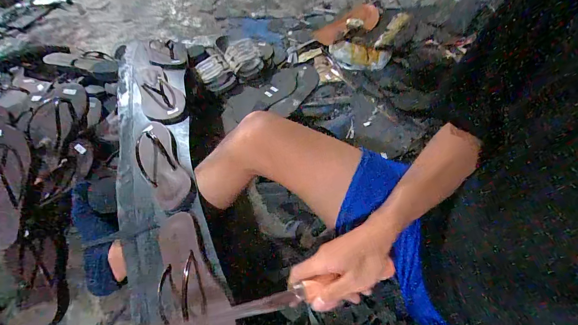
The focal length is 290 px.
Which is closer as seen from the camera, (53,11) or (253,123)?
(253,123)

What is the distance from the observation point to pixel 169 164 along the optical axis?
0.519 meters

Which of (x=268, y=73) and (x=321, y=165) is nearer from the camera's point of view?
(x=321, y=165)

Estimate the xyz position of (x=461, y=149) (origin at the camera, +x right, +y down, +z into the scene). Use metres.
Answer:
(0.227, -0.017, 0.375)

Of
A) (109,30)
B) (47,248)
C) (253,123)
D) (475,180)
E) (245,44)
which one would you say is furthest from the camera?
(109,30)

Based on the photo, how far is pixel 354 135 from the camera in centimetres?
76.3

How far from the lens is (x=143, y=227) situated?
19.79 inches

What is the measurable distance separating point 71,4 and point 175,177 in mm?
1083

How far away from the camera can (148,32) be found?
107.9 centimetres

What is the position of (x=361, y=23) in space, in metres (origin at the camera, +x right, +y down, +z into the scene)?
(0.232, -0.441, 0.908)

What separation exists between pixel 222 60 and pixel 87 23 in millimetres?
576

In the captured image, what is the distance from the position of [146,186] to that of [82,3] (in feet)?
3.388

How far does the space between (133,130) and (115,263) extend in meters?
0.272

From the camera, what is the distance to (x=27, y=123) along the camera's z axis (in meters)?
0.571

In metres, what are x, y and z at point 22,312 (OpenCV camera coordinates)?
(-0.480, 0.271, 0.515)

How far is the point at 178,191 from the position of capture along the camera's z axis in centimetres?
49.0

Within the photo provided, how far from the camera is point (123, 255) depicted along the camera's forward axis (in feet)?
1.702

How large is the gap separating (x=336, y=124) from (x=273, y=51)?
1.287 ft

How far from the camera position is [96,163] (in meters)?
0.614

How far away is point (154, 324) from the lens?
434mm

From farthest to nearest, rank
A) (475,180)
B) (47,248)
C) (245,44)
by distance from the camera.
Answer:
(245,44)
(47,248)
(475,180)

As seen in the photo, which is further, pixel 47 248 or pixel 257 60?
pixel 257 60

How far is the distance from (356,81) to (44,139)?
79.9 centimetres
